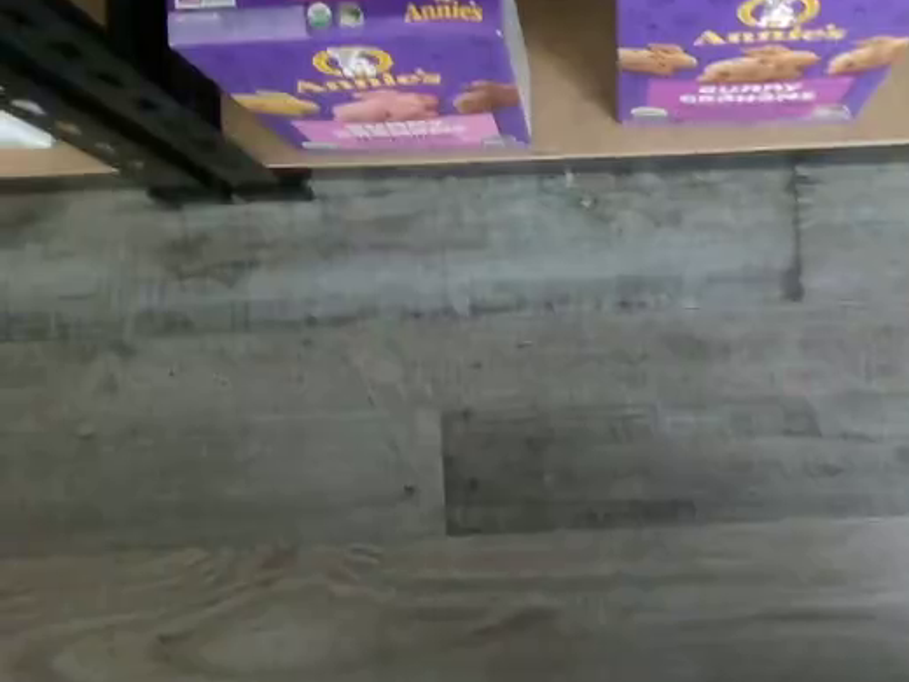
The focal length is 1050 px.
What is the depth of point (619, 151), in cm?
63.1
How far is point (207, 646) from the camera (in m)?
0.701
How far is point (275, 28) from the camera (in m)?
0.430
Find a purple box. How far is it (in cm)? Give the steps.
Location: (712, 48)
Edge pixels: (619, 50), (904, 50)
Size in pixels = 904 - 619 = 285 px
Physical size ≈ 13.6 cm
Distance = focal length * physical size / size in pixels = 1050 * 13.6 / 285 = 50.1 cm
